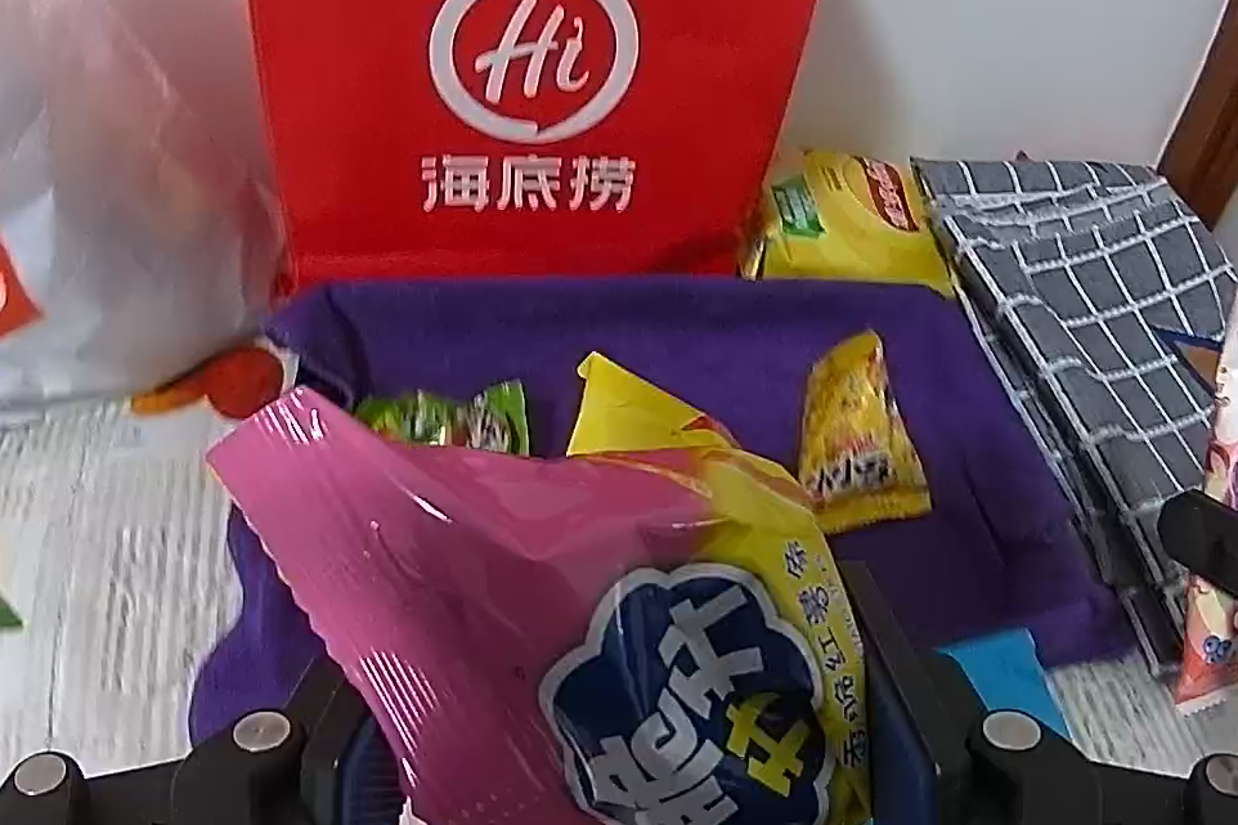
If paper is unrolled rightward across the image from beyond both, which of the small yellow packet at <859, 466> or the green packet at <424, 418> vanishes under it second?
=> the small yellow packet
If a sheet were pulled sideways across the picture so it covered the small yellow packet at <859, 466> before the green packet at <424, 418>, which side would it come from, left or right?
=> right
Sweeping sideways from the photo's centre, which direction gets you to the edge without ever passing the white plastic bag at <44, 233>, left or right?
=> right
